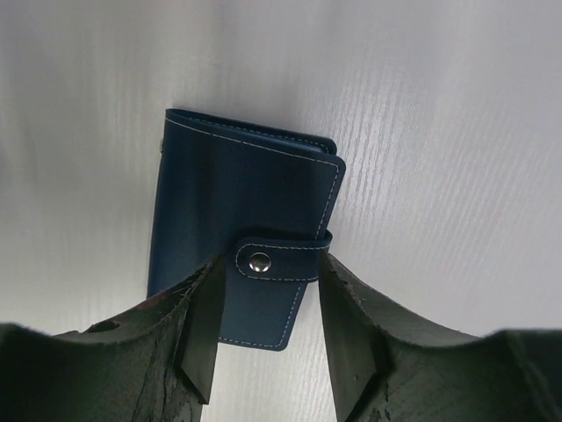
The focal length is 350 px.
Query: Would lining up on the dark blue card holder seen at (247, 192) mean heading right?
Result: no
